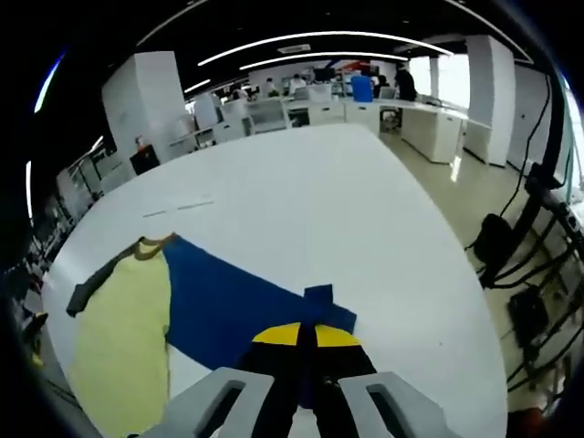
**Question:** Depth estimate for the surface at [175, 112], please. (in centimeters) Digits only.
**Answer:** 218.9

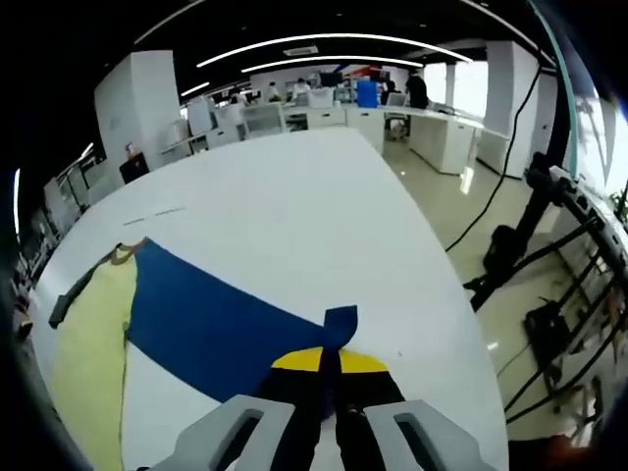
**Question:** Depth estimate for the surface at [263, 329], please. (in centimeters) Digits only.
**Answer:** 17.8

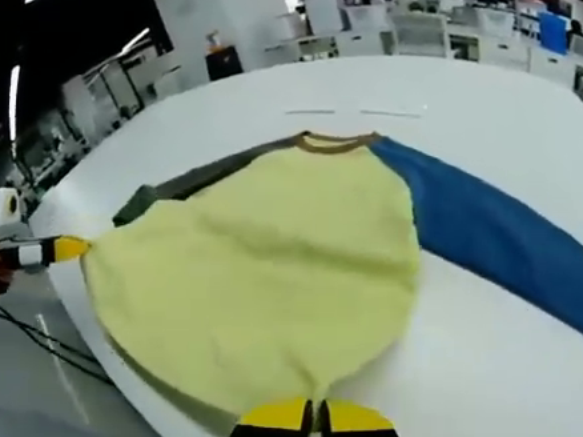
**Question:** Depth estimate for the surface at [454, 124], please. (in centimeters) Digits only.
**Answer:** 40.1

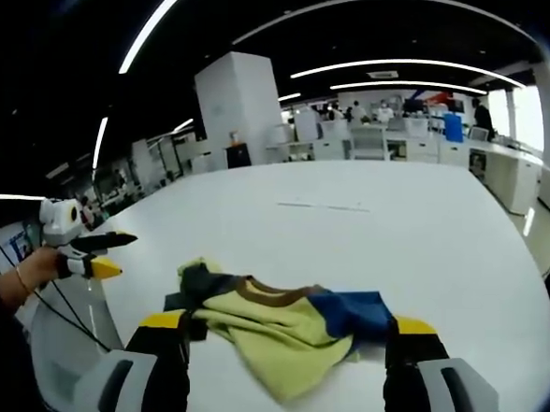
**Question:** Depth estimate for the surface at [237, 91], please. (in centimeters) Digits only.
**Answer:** 268.2

